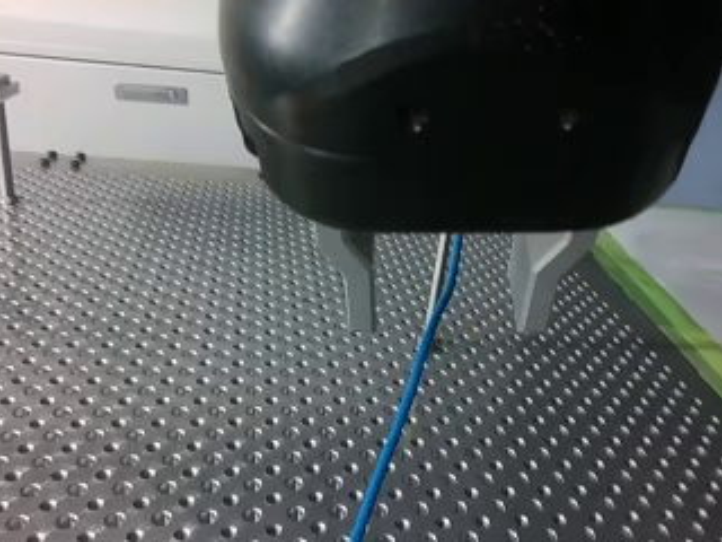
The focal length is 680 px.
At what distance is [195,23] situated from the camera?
4.469 feet

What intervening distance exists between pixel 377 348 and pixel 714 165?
2.604 ft

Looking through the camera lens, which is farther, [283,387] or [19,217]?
[19,217]

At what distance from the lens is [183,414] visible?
0.386 m

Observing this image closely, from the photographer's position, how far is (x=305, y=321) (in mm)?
492

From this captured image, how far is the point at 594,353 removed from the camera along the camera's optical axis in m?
0.493

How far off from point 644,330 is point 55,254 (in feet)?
1.538

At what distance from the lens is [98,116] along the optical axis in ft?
3.964

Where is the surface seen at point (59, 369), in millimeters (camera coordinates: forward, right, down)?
(410, -176, 58)

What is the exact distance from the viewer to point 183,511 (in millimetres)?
317

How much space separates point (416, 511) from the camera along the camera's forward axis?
333mm

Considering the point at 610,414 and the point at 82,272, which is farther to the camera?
the point at 82,272

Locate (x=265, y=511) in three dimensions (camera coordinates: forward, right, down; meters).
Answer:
(0.321, -0.045, 0.113)

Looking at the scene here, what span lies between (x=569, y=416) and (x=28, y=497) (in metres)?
0.297

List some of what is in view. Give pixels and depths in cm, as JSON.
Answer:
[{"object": "perforated table", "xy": [134, 373], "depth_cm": 41.4}]

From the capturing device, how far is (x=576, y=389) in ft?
1.460

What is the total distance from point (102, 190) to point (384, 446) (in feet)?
1.476

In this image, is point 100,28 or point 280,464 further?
point 100,28
